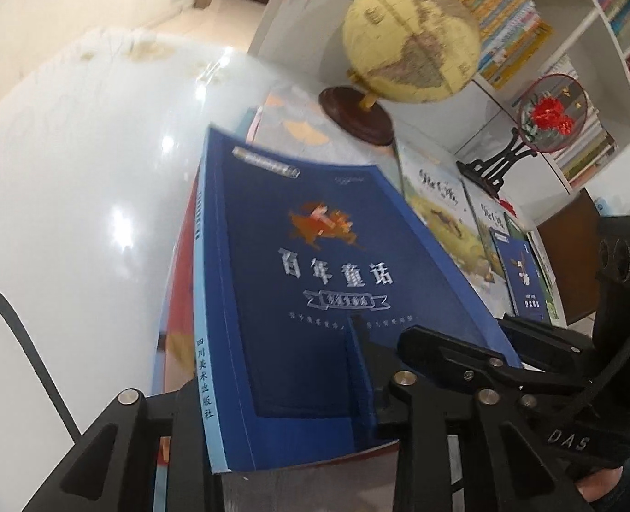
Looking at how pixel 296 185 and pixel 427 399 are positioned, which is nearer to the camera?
pixel 427 399

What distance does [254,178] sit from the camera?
0.570ft

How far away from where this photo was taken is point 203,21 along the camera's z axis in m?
1.921

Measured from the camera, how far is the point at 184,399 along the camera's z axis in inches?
2.54

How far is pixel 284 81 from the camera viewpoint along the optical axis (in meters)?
0.378

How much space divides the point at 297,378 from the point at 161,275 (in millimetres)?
131

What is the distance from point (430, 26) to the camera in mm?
208

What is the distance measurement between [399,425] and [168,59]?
46.4cm

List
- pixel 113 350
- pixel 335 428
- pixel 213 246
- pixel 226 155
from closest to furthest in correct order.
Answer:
pixel 335 428
pixel 213 246
pixel 113 350
pixel 226 155

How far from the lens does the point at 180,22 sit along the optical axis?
1.738 metres

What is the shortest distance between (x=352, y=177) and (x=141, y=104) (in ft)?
0.797

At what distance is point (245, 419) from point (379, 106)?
0.484 meters

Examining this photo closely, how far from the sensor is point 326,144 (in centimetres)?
32.1

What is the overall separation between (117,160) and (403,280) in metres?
0.248

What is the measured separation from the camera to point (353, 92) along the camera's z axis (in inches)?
15.87

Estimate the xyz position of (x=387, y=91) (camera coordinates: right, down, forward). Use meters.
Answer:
(0.094, -0.210, 0.311)

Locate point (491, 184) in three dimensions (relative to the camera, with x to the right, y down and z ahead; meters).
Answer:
(0.421, -0.168, 0.563)

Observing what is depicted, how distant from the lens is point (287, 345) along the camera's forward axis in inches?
4.01

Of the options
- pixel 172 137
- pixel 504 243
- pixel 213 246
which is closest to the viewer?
pixel 213 246

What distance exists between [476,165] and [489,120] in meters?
0.111

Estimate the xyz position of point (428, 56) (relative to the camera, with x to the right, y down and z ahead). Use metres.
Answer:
(0.126, -0.215, 0.234)

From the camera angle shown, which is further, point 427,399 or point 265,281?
point 265,281

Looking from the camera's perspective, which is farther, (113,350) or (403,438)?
(113,350)
